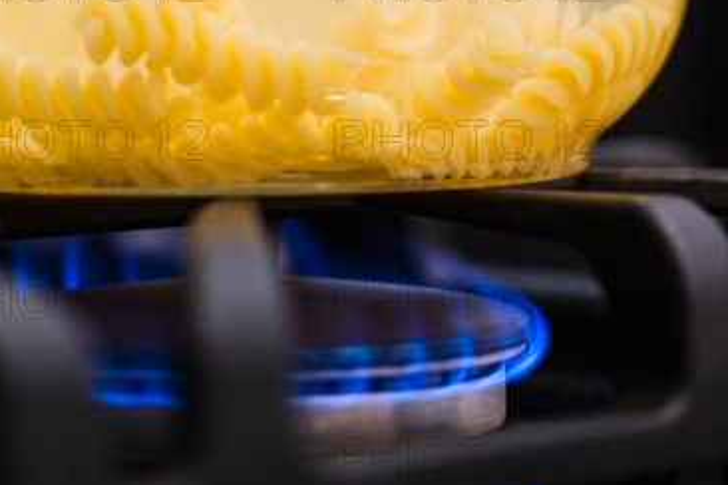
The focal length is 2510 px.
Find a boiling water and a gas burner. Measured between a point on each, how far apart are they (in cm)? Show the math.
Boiling water: pixel (235, 12), depth ≈ 47.8 cm
Gas burner: pixel (339, 358), depth ≈ 45.5 cm
Difference across the image ≈ 6.7 cm
Depth difference = 47.8 - 45.5 = 2.3 cm
Distance = √(difference across the image² + depth difference²) = √(6.7² + 2.3²) = 7.1 cm
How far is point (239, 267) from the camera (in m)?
0.410
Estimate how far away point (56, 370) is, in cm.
38.5
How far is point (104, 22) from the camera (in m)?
0.478
